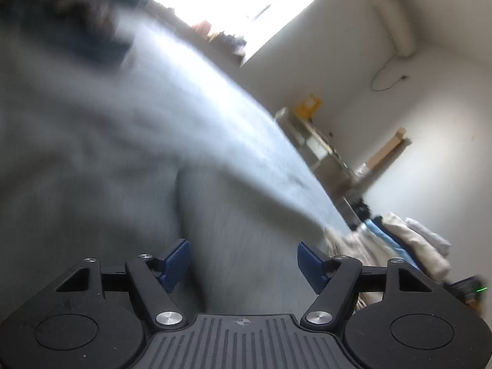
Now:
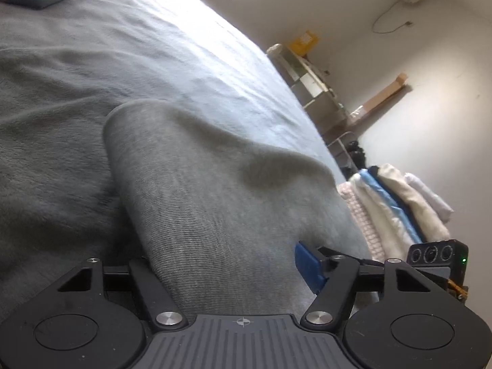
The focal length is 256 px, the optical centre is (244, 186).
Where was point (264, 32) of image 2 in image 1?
[271, 96]
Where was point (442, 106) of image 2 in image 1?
[440, 154]
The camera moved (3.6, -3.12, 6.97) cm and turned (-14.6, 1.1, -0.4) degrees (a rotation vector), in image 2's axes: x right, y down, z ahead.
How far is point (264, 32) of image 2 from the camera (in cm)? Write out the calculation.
Same point in image 1: (271, 96)
Lens distortion: too large to triangulate
Estimated depth ≈ 201.9 cm
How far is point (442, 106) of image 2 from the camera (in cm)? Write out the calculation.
Same point in image 1: (440, 154)
Lens distortion: too large to triangulate
Estimated depth ≈ 153.6 cm
